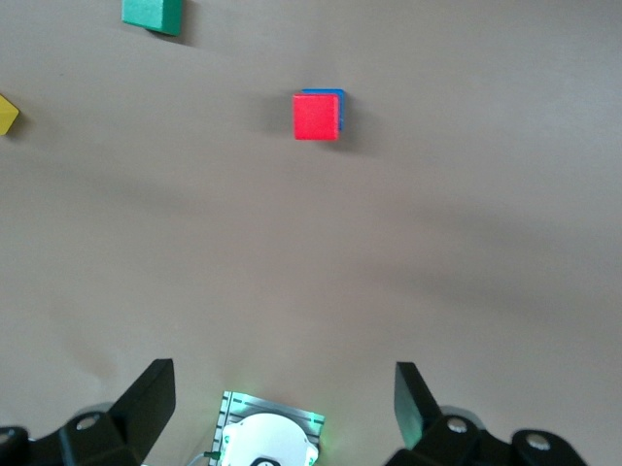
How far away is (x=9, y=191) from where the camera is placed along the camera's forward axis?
58.5cm

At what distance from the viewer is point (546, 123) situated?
486 millimetres

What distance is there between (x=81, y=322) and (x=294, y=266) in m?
0.407

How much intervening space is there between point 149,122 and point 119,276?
0.862ft

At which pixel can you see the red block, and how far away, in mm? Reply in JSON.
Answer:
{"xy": [317, 116], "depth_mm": 423}

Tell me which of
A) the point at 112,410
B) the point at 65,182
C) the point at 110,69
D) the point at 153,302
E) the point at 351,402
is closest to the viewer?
the point at 112,410

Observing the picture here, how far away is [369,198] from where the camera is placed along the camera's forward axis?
541 mm

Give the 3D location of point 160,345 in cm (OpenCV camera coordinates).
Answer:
(-27.2, 19.7, 66.6)

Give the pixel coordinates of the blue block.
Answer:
[341,102]

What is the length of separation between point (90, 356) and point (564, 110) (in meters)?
0.857

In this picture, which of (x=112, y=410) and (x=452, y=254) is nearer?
(x=112, y=410)

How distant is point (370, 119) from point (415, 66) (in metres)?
0.085

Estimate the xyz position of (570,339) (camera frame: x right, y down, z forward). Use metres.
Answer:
(0.408, 0.167, 0.592)

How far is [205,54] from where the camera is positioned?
0.492 m

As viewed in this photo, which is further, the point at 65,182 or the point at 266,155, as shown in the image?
the point at 65,182

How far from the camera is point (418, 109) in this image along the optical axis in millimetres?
494

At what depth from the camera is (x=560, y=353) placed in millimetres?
603

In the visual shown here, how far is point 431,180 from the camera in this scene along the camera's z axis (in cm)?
52.4

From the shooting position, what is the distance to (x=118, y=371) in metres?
0.697
